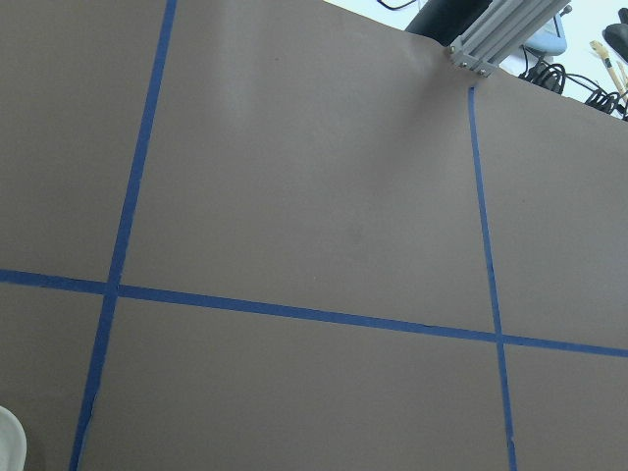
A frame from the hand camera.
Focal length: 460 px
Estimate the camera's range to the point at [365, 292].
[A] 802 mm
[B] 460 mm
B
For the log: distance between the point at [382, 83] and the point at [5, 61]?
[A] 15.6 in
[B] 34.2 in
A
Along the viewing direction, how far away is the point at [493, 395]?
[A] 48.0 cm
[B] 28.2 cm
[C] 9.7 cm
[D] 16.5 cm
A
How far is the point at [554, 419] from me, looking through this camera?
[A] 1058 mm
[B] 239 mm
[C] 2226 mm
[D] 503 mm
D
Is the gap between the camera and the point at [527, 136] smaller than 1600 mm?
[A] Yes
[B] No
A
